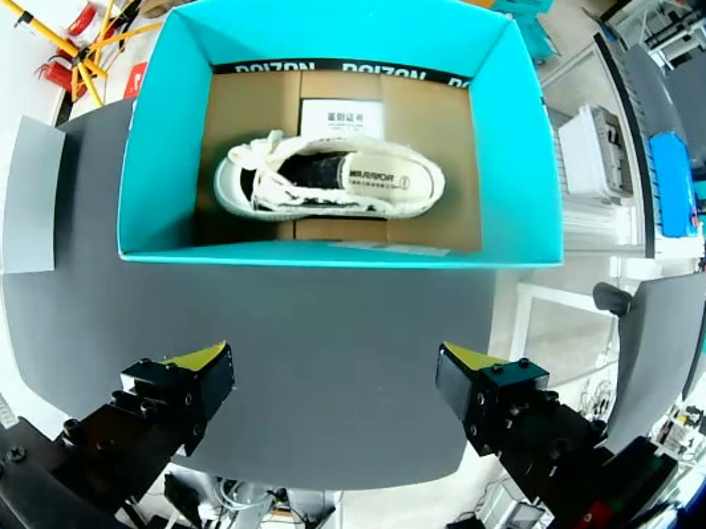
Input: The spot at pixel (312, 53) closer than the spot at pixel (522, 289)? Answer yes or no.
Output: Yes
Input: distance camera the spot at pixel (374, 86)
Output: 33.2cm
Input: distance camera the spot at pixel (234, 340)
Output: 34.5cm
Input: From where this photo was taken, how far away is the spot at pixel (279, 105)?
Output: 32.6cm
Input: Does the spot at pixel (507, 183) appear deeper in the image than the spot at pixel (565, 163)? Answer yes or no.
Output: No
